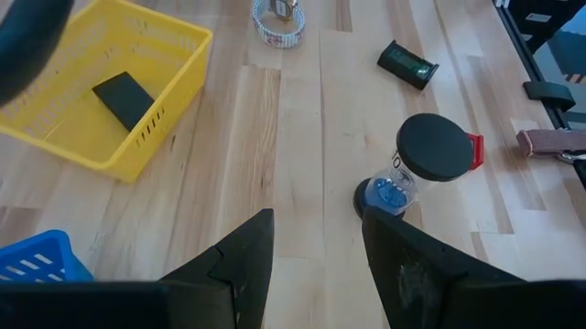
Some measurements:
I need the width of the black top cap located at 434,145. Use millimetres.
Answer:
45 millimetres
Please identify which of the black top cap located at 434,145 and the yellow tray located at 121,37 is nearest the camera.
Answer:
The black top cap
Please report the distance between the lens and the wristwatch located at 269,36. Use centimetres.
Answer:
33.3 centimetres
